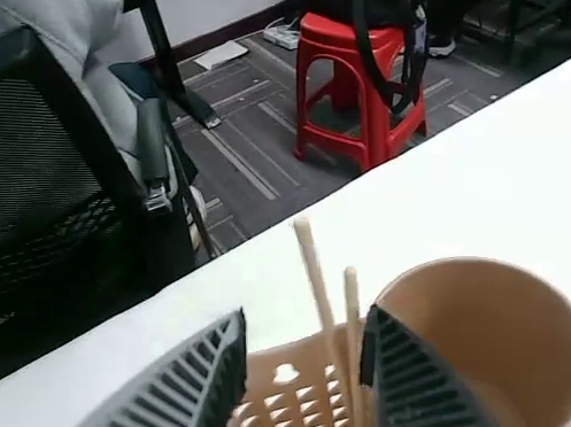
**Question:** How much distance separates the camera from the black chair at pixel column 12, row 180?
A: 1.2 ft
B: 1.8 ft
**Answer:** B: 1.8 ft

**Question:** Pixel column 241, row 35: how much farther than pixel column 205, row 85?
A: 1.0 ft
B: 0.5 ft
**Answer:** A: 1.0 ft

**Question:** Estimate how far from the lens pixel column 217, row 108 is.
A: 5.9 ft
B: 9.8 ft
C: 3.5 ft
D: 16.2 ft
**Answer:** A: 5.9 ft

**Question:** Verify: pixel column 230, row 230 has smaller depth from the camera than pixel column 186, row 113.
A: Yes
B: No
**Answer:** A: Yes

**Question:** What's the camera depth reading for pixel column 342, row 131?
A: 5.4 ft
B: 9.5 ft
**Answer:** A: 5.4 ft

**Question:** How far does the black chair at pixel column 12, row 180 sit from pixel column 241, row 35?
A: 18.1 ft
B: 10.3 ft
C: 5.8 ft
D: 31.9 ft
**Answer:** C: 5.8 ft

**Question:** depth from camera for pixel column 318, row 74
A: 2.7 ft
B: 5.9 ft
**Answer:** B: 5.9 ft

